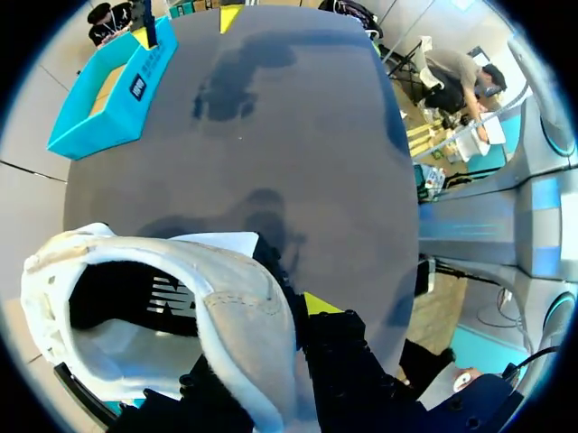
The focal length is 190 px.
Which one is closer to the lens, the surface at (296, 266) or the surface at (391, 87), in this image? surface at (296, 266)
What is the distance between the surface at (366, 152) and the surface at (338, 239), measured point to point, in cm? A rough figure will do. 20
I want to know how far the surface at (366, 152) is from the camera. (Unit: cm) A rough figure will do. 37
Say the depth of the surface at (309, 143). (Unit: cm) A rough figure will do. 35
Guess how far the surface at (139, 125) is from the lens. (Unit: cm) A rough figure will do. 29
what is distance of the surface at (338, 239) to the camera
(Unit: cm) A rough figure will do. 35
